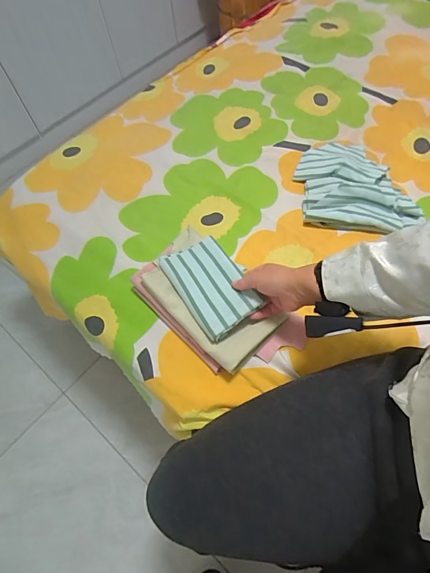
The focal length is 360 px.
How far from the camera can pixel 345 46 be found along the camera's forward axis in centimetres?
103.1

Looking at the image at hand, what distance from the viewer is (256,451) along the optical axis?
1.424ft

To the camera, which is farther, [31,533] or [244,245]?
[31,533]

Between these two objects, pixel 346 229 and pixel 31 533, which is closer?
pixel 346 229

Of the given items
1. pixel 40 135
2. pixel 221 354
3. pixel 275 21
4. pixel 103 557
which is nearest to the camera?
pixel 221 354

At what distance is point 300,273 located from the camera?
1.609 feet

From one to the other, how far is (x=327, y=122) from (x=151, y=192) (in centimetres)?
46.1

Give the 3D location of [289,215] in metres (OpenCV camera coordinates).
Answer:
(0.149, -0.142, 0.715)

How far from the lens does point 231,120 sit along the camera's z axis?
0.90m

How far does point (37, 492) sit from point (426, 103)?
142.0 cm

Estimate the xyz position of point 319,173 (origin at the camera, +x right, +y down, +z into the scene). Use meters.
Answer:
(0.220, -0.238, 0.749)

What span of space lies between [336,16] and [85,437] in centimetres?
149.7

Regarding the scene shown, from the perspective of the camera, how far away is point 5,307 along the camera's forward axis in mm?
1297

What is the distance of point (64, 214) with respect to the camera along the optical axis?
2.489 ft

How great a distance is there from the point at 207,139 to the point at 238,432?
67.7 cm

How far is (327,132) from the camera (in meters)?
0.84

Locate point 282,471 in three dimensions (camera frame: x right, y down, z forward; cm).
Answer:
(7.8, 21.4, 41.1)

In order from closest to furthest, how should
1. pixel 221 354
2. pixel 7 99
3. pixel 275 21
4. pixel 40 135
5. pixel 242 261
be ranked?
pixel 221 354
pixel 242 261
pixel 275 21
pixel 7 99
pixel 40 135

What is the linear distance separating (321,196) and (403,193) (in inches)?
6.61

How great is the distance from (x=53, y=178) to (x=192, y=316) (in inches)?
21.23

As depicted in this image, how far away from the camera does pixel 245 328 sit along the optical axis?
569 millimetres

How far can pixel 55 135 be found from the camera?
1.71m

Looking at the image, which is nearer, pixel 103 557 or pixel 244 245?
pixel 244 245
